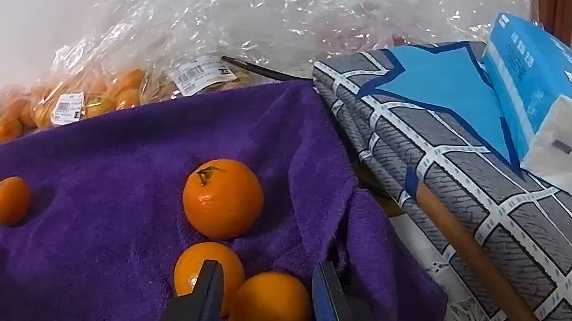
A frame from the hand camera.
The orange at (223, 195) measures 4.1 cm across.
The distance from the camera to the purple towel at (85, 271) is 17.3 cm.
